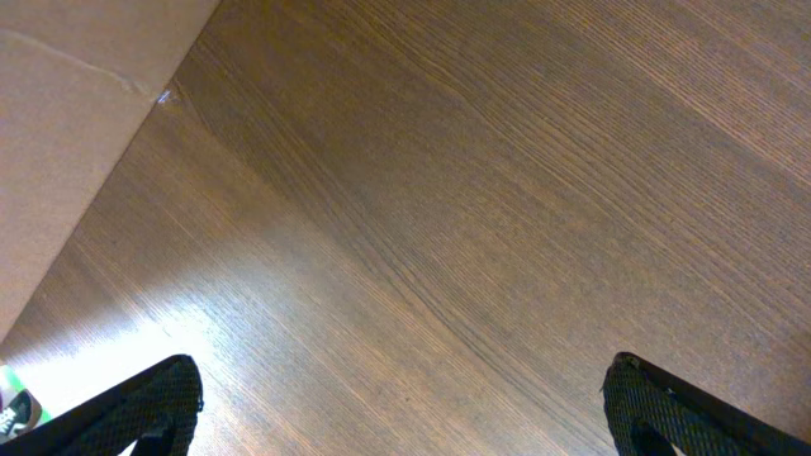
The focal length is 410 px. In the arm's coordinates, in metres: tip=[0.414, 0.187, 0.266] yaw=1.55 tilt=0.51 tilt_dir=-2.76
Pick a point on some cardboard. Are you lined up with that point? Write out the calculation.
Cardboard: at (91, 51)
Going straight down, the gripper lands at: (473, 271)
Gap right in the picture ~ -0.331 m
Gap up in the picture ~ 0.191 m
Picture right, in the arm's axes = (cos(yaw), sin(yaw)) = (cos(1.55), sin(1.55)) = (0.021, 1.000)
Picture up, in the arm's axes = (-sin(yaw), cos(yaw)) = (-1.000, 0.021)
Move = gap right * picture right + gap up * picture up = -0.331 * (0.021, 1.000) + 0.191 * (-1.000, 0.021) = (-0.198, -0.327) m
New position = tip + move = (0.414, 0.187) + (-0.198, -0.327) = (0.216, -0.140) m
Distance to move = sqrt((-0.198)**2 + (-0.327)**2) = 0.382 m
Lined up (within 0.02 m)? 0.382 >= 0.02, so no
